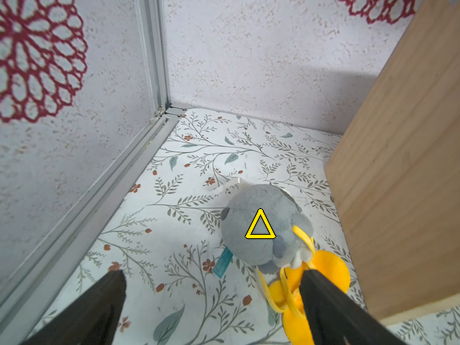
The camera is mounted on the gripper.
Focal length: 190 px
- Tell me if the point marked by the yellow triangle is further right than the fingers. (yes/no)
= Yes
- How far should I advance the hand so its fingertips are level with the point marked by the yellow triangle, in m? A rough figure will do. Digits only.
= 0.07
